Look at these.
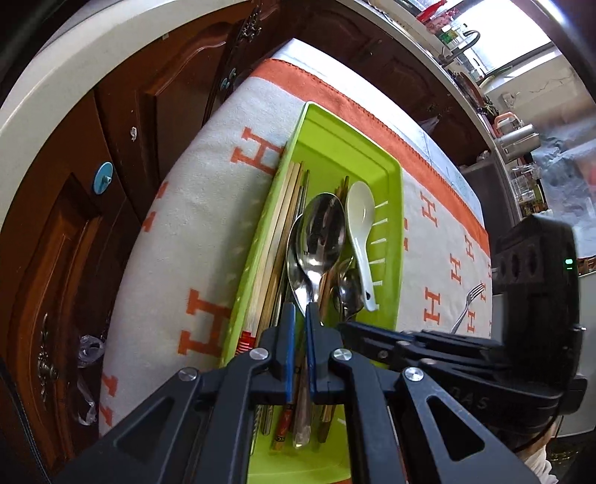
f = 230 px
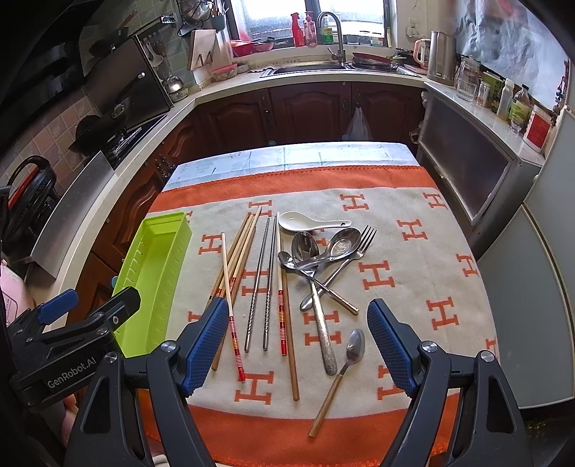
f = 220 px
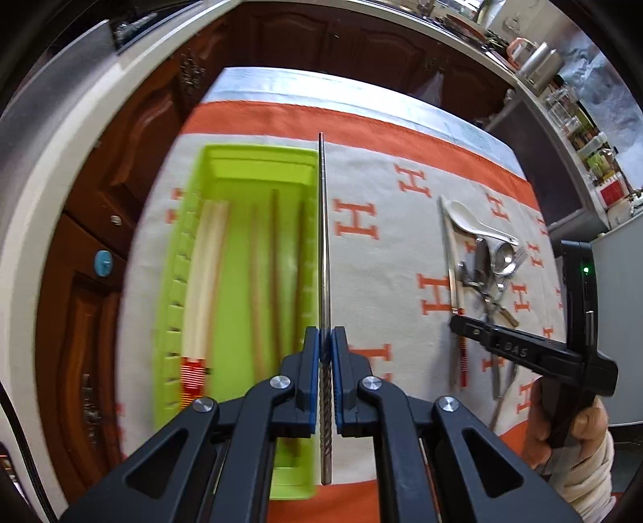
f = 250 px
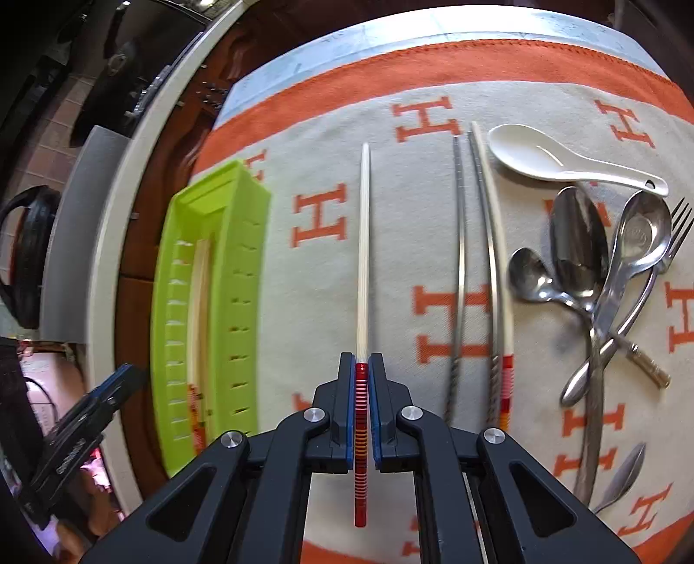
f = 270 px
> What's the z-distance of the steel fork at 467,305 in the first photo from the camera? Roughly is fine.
323 millimetres.
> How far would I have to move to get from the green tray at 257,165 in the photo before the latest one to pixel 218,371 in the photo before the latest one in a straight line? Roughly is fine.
195 millimetres.
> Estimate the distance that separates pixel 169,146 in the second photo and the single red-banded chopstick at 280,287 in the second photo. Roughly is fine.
720 millimetres.
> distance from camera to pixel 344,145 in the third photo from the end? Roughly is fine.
516 millimetres.
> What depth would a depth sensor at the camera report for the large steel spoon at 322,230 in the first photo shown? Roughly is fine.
168 millimetres.
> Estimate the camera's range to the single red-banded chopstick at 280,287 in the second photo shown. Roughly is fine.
303 millimetres.
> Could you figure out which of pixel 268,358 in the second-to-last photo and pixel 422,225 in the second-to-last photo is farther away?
Pixel 422,225 in the second-to-last photo.
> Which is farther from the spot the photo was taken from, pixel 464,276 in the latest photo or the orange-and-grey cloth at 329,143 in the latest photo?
The orange-and-grey cloth at 329,143 in the latest photo.
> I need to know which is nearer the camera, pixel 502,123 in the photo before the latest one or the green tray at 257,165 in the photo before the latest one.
The green tray at 257,165 in the photo before the latest one.
